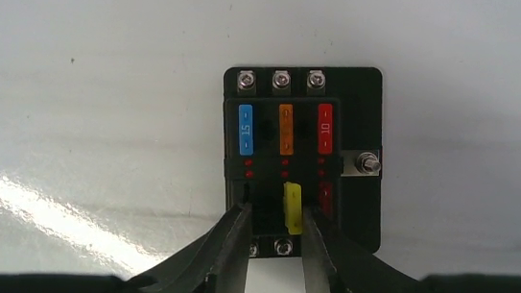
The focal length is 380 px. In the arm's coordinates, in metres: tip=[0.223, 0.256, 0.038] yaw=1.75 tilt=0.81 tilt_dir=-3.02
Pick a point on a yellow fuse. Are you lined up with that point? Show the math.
Yellow fuse: at (293, 207)
Spot straight below the gripper: (268, 213)
Error right in the picture ~ 0.009 m
Error up in the picture ~ 0.003 m
Picture right, in the arm's axes = (cos(yaw), sin(yaw)) = (cos(1.75), sin(1.75)) = (-0.178, 0.984)
Picture up, in the arm's axes = (-sin(yaw), cos(yaw)) = (-0.984, -0.178)
Move = error right * picture right + error up * picture up = 0.009 * (-0.178, 0.984) + 0.003 * (-0.984, -0.178) = (-0.005, 0.008) m
Target = tip + move = (0.223, 0.256) + (-0.005, 0.008) = (0.218, 0.264) m
Distance to move = sqrt((-0.005)**2 + 0.008**2) = 0.009 m
Lined up (within 0.02 m)? 0.009 < 0.02, so yes
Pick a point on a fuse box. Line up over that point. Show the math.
Fuse box: at (303, 156)
Spot straight below the gripper: (268, 213)
Error right in the picture ~ 0.013 m
Error up in the picture ~ 0.022 m
Picture right, in the arm's axes = (cos(yaw), sin(yaw)) = (cos(1.75), sin(1.75)) = (-0.178, 0.984)
Picture up, in the arm's axes = (-sin(yaw), cos(yaw)) = (-0.984, -0.178)
Move = error right * picture right + error up * picture up = 0.013 * (-0.178, 0.984) + 0.022 * (-0.984, -0.178) = (-0.024, 0.009) m
Target = tip + move = (0.223, 0.256) + (-0.024, 0.009) = (0.199, 0.265) m
Distance to move = sqrt((-0.024)**2 + 0.009**2) = 0.026 m
Already lined up (within 0.02 m)? 0.026 >= 0.02, so no
